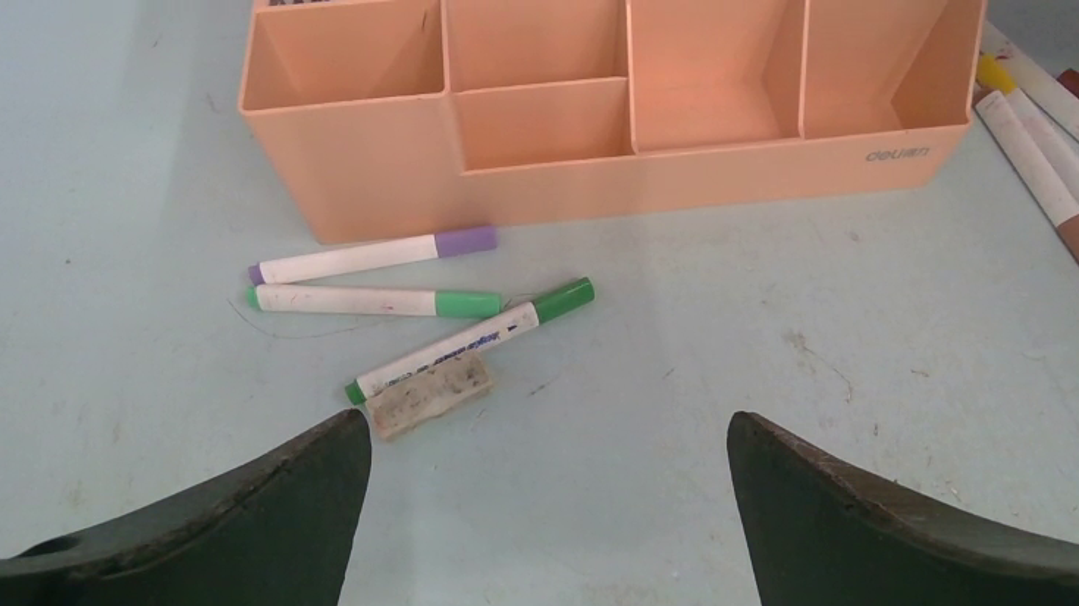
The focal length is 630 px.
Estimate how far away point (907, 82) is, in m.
0.337
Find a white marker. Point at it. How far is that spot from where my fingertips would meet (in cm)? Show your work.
Where the fingertips would meet: at (544, 430), depth ≈ 14.9 cm
White marker: at (376, 256), depth ≈ 31.0 cm
Forward = object depth − fingertip depth = 31.0 − 14.9 = 16.1 cm
Right of the fingertips ≈ -8.4 cm
Down from the fingertips ≈ -6.6 cm
Straight-line distance = √(forward² + right² + down²) = √(16.1² + (-8.4)² + (-6.6)²) = 19.3 cm
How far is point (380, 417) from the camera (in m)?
0.271
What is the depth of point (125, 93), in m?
0.376
